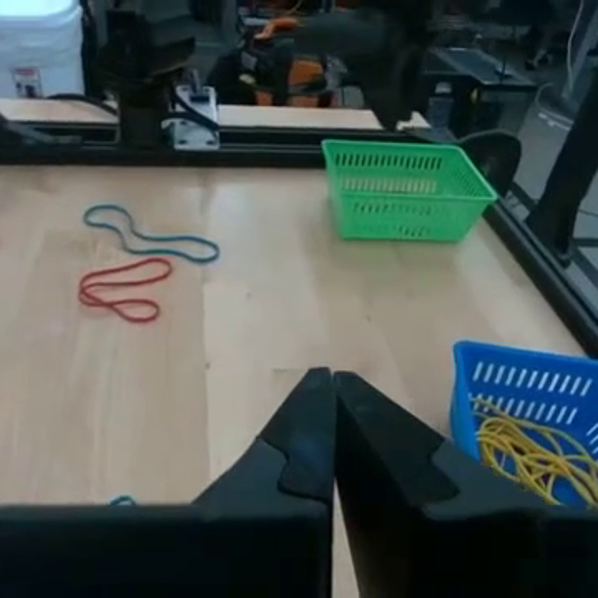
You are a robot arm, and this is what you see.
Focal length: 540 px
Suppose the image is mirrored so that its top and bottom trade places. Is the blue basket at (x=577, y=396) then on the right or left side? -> Right
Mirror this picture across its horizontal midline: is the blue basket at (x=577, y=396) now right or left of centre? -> Right
